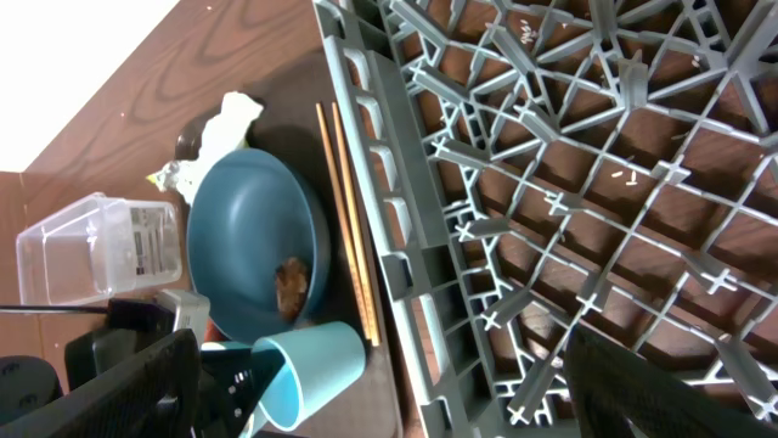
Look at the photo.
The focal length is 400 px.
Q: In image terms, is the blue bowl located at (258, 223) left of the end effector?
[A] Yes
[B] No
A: [A]
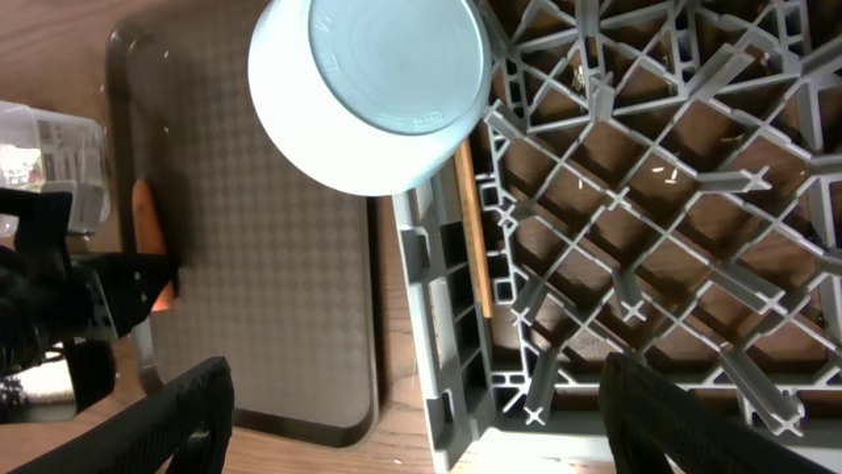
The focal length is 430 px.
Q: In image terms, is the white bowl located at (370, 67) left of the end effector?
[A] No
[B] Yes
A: [B]
